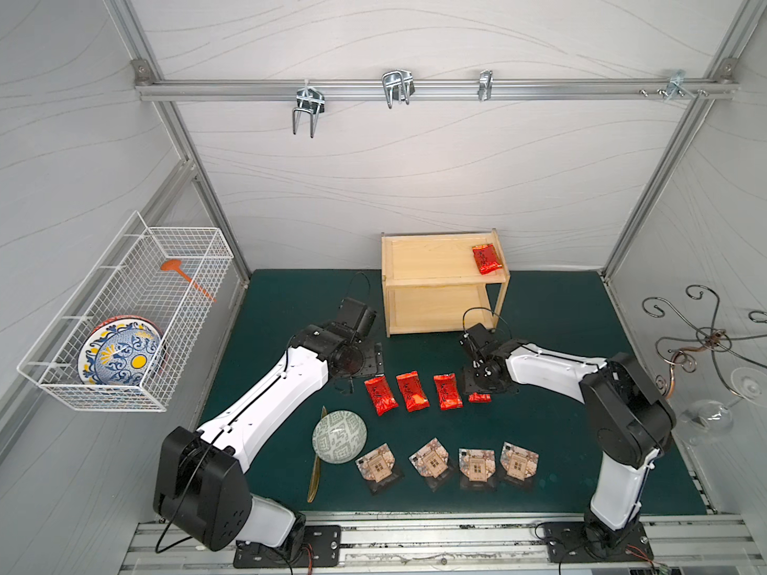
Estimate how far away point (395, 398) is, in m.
0.93
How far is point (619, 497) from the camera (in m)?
0.60
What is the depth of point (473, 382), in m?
0.88
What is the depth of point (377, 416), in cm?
91.7
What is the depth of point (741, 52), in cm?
77.3
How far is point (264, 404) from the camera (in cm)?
48.9
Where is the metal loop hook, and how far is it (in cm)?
(400, 81), 77.8 cm
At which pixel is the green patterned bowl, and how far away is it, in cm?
(338, 437), 88.3 cm
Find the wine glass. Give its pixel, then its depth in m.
(701, 421), 0.721 m
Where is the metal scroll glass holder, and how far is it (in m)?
(700, 308), 0.729 m
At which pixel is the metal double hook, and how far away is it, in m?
(309, 99), 0.796 m
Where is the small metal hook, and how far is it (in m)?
(485, 90), 0.796 m
